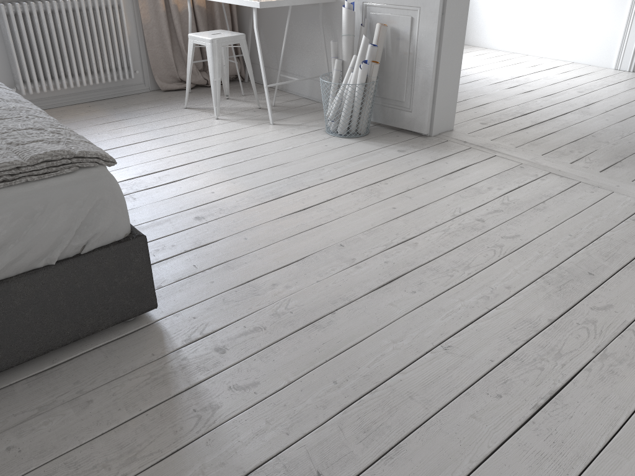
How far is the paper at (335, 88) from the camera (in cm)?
359.1
